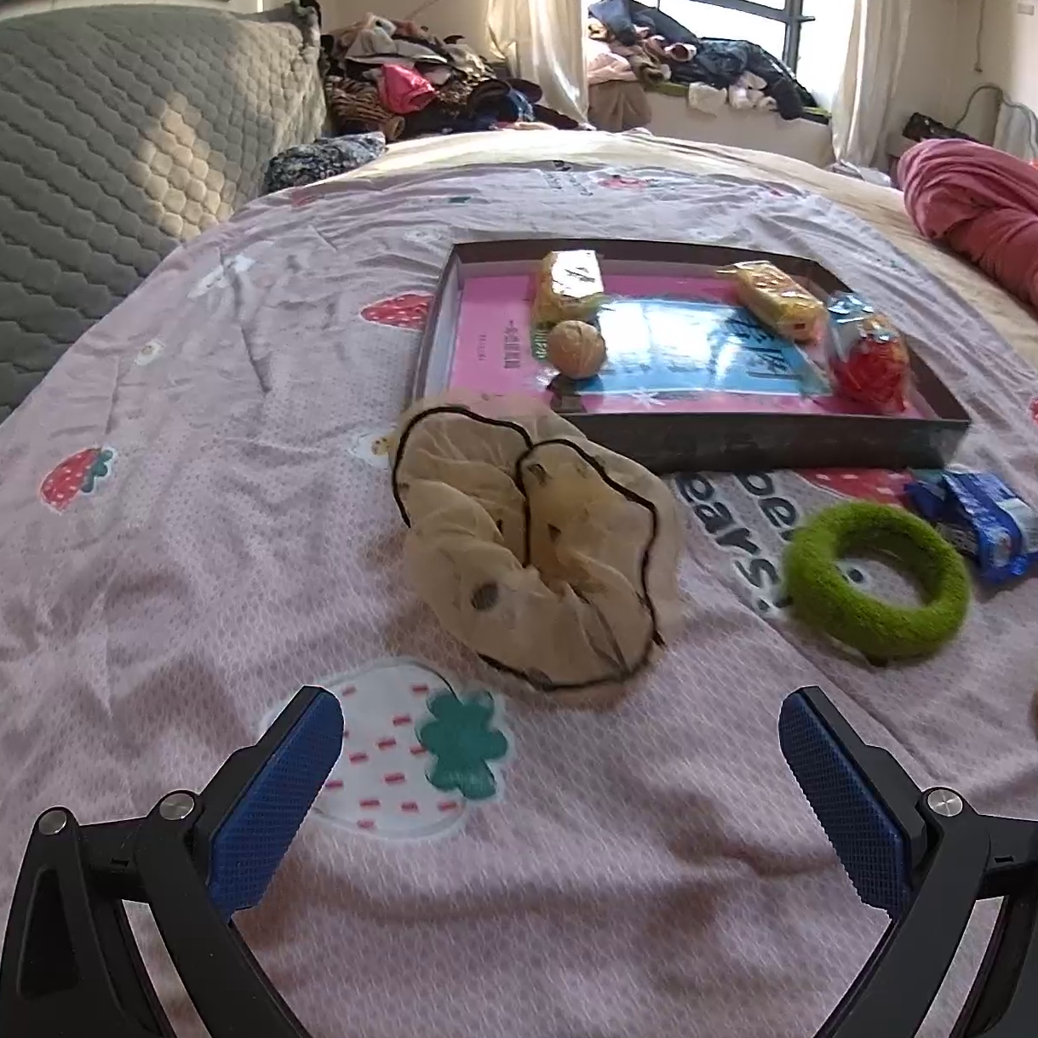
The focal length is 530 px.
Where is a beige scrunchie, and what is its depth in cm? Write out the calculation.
Position in the image: (530, 543)
Edge pixels: (404, 542), (681, 546)
Apparent size = √((681 - 404)² + (546 - 542)²) = 277 px
Actual size ≈ 8.5 cm
Depth = focal length · actual size / apparent size = 530 · 8.5 / 277 = 16.3 cm
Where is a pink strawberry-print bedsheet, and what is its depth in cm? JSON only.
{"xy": [150, 553], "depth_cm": 18.3}
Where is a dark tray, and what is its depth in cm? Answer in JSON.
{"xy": [785, 445], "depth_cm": 23.2}
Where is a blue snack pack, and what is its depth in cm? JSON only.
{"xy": [987, 523], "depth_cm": 18.4}
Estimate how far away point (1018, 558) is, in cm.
17.8
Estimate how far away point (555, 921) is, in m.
0.111
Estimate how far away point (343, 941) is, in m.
0.101
